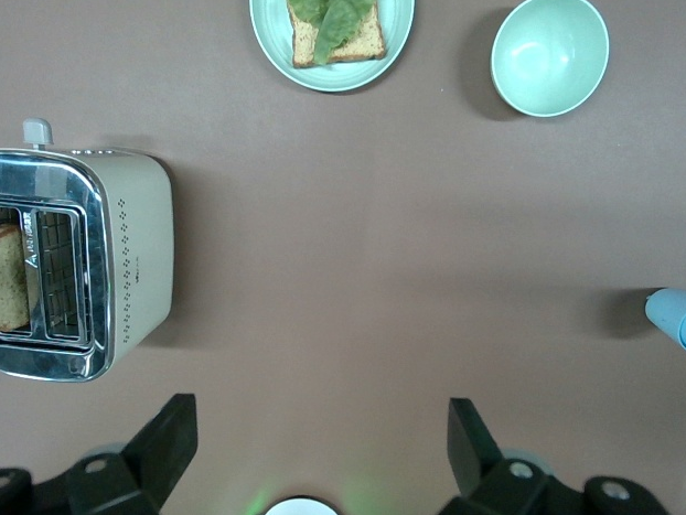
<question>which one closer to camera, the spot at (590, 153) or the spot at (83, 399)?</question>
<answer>Going with the spot at (590, 153).</answer>
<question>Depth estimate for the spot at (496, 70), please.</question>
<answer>It's about 51.2 cm away.</answer>
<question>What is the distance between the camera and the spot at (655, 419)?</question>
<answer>Approximately 65.9 cm.</answer>
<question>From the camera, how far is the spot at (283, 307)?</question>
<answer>Depth: 63.3 cm.</answer>
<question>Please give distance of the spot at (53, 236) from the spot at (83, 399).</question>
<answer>Roughly 35.9 cm in a straight line.</answer>
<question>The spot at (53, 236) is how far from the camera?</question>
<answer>Approximately 44.6 cm.</answer>
